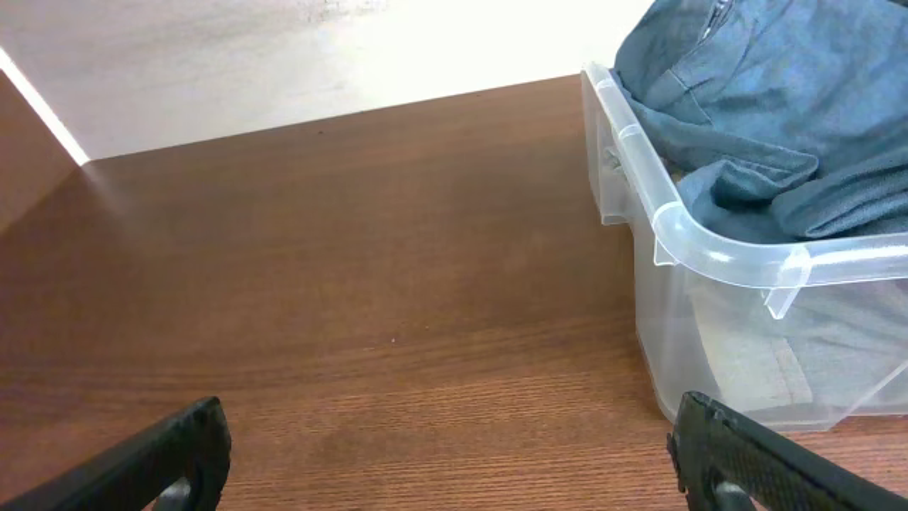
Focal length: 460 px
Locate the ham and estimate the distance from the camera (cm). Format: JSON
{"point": null, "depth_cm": null}

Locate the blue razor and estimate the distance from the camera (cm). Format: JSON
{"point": null, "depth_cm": null}

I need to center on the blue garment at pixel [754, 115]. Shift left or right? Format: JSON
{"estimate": "right"}

